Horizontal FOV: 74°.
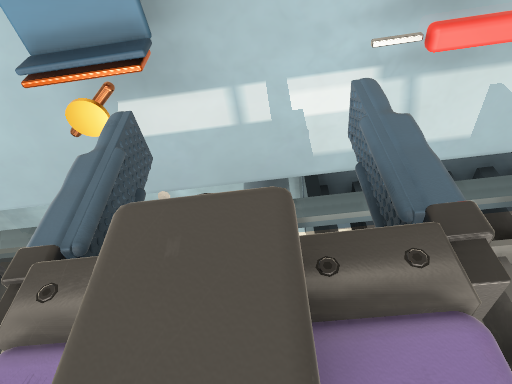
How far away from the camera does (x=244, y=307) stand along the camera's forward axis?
0.138 ft

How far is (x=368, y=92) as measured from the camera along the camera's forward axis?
0.131 m

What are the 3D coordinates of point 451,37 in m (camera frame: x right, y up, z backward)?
(0.206, 0.163, -0.356)

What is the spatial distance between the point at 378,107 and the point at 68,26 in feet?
1.183

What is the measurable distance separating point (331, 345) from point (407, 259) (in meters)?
0.024

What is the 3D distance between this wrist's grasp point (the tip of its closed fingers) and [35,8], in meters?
0.323

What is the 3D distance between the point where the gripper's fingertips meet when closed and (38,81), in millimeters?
302

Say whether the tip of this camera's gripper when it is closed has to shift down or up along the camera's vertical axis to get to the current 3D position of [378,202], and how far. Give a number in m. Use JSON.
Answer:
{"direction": "down", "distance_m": 0.036}

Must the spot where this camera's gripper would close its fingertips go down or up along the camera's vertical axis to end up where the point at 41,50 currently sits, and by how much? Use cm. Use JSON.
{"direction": "up", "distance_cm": 12.3}

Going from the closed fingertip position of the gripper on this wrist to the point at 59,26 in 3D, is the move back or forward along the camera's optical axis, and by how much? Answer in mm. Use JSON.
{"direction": "forward", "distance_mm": 197}

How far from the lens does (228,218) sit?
2.08 inches

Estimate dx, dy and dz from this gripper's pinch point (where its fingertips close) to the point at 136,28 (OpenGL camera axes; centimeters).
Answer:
(-12.0, 14.0, -20.0)

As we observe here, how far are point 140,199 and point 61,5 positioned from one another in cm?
31.0

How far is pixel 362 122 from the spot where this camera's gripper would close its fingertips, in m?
0.056

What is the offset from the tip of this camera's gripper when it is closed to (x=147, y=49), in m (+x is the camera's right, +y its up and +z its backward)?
(-0.106, 0.114, -0.192)

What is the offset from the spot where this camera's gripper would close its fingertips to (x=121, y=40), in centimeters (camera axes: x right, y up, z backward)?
(-13.9, 13.1, -20.8)

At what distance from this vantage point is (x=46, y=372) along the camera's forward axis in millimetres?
61

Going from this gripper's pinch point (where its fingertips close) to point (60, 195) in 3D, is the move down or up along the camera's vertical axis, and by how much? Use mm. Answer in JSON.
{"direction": "down", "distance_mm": 33}

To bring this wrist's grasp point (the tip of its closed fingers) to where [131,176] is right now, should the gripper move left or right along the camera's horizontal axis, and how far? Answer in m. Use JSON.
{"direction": "left", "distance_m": 0.046}

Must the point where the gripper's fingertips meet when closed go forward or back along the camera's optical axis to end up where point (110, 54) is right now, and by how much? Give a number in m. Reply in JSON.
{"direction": "forward", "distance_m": 0.186}
